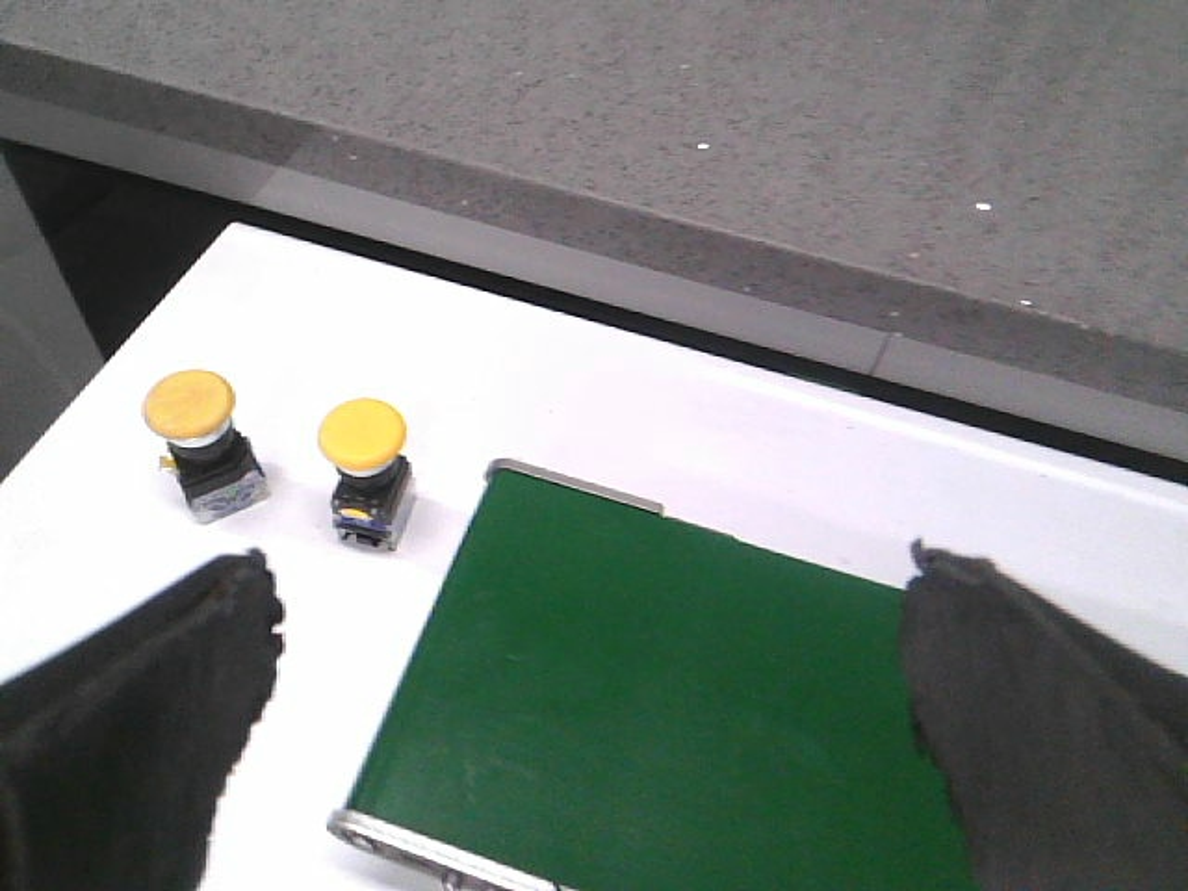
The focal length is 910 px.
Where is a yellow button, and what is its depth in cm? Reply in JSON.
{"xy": [361, 437], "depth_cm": 39.5}
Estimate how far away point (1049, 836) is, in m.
0.078
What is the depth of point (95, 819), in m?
0.070
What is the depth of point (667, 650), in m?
0.354
